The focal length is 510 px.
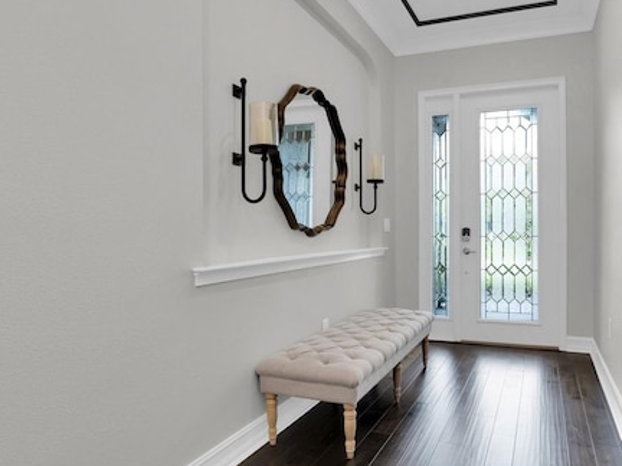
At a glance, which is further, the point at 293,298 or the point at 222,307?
the point at 293,298

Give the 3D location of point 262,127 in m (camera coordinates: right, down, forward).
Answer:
(-0.21, -0.47, 2.31)

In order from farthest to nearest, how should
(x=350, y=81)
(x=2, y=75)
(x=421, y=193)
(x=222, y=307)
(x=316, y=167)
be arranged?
(x=421, y=193)
(x=350, y=81)
(x=316, y=167)
(x=222, y=307)
(x=2, y=75)

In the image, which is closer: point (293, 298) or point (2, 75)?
point (2, 75)

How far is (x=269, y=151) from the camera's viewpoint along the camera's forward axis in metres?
2.36

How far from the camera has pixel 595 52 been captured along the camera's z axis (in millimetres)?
3907

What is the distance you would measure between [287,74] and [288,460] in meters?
2.03

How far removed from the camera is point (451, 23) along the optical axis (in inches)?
166

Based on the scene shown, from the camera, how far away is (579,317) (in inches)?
161

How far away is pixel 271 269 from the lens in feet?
8.48

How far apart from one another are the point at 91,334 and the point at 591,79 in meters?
4.12

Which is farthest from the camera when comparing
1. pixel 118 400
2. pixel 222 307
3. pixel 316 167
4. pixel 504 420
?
pixel 316 167

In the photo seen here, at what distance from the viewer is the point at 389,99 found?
459 centimetres

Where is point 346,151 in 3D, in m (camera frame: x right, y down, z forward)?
(0.26, -0.59, 3.67)

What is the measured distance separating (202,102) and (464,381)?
244 cm

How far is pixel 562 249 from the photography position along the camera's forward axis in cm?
414

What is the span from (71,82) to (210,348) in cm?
113

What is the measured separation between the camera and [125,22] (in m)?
1.72

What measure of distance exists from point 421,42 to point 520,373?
2.93 m

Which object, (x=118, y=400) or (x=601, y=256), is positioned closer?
(x=118, y=400)

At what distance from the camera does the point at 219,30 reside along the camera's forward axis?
235 centimetres

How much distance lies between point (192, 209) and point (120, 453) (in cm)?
88

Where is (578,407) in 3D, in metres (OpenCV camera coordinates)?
(1.51, 0.99, 2.81)
